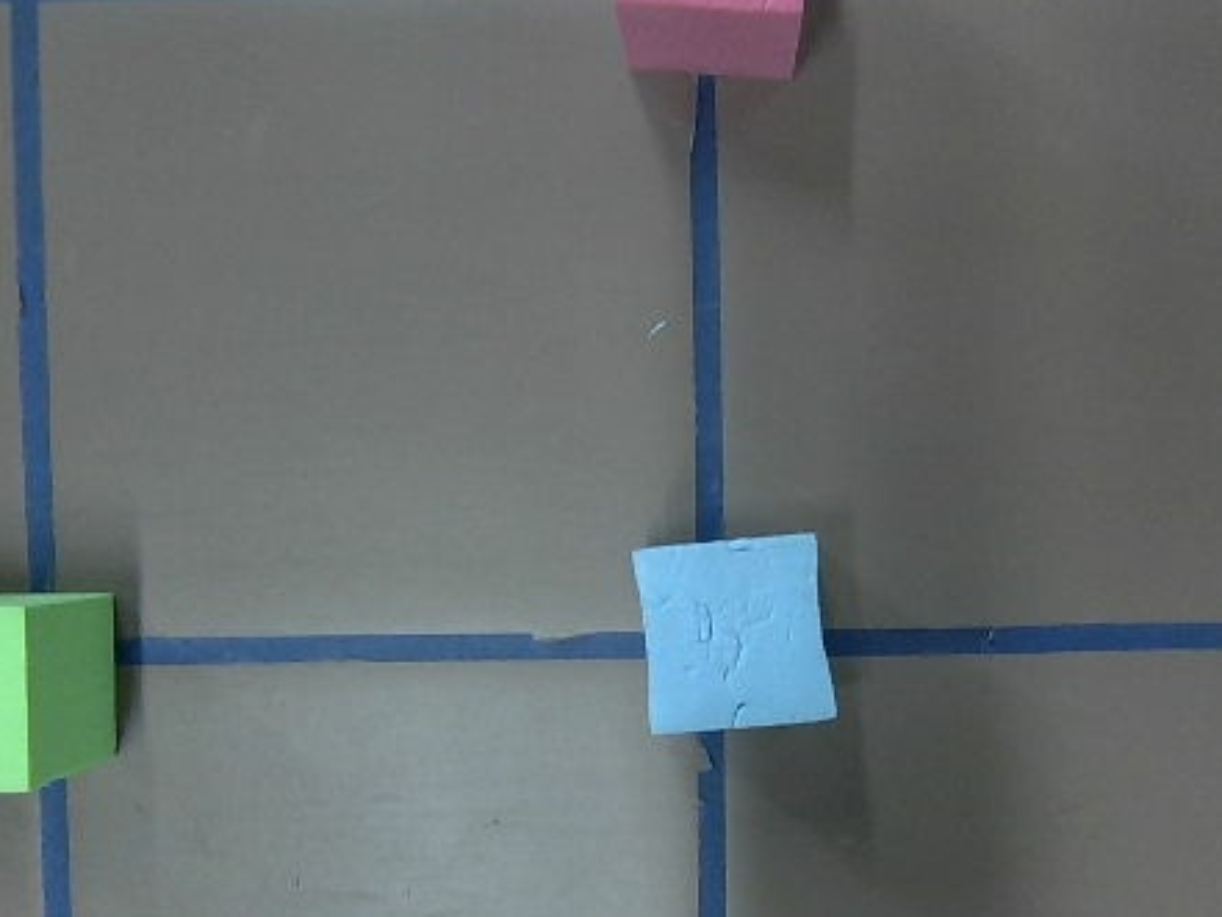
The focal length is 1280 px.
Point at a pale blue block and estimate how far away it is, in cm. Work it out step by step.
Pixel: (730, 608)
Endpoints: (725, 540), (744, 728)
Apparent size = sqrt((744 - 725)^2 + (728 - 540)^2) = 189 px
Actual size: about 5.9 cm
Distance from the camera = focal length * actual size / apparent size = 1280 * 5.9 / 189 = 40.0 cm
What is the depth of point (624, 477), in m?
0.462
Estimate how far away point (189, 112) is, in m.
0.457
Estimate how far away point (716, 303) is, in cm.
45.9
